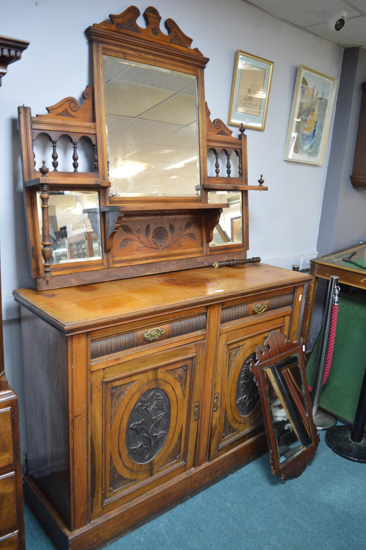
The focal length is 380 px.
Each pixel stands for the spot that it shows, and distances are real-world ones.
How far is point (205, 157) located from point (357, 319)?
1.50 metres

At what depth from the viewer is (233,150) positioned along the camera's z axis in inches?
93.8

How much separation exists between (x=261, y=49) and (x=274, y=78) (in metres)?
0.22

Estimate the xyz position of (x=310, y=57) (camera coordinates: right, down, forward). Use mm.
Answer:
(934, -1599, 2811)

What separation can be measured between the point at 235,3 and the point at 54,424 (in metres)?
2.51

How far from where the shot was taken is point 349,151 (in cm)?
314

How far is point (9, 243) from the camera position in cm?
172

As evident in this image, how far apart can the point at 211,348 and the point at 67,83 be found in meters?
1.39

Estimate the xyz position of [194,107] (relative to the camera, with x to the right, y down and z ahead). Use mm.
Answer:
(61, -930, 2119)

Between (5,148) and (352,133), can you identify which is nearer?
(5,148)

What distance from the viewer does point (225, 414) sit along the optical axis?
6.70 ft

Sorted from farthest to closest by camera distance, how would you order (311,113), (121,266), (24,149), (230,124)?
(311,113)
(230,124)
(121,266)
(24,149)

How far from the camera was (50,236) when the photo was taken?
5.60 ft

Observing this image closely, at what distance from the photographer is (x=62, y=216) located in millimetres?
1727

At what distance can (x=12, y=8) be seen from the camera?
155cm

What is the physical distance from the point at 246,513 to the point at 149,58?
2.30 meters

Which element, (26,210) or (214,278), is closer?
(26,210)

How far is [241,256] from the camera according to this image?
2.50 metres

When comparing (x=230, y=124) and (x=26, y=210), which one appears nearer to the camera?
(x=26, y=210)

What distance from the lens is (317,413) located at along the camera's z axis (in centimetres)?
277

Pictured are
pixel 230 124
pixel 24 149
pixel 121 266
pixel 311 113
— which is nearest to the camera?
pixel 24 149

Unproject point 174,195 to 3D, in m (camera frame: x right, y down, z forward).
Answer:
(-0.05, -0.43, 2.08)

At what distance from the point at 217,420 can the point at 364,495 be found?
2.99ft
